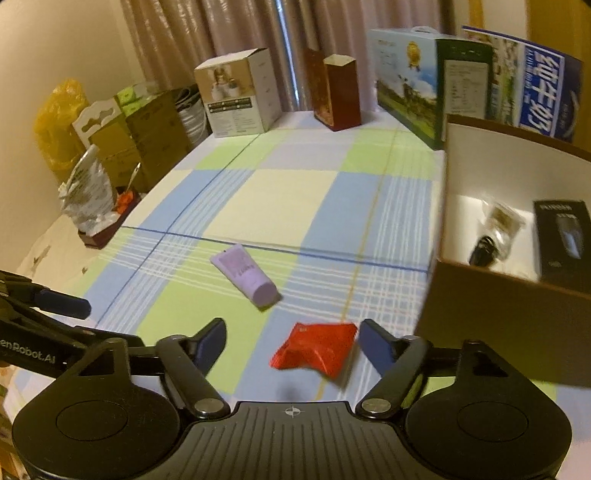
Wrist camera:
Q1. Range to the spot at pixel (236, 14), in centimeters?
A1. about 113.4 centimeters

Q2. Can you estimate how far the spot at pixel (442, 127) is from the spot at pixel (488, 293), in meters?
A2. about 0.389 meters

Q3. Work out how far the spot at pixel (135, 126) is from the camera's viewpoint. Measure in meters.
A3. about 0.990 meters

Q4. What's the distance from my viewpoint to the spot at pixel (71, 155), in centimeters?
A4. about 110.8 centimeters

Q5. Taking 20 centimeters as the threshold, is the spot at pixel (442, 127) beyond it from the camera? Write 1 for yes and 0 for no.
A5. 1

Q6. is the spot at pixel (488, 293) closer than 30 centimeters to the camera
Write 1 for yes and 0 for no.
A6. 1

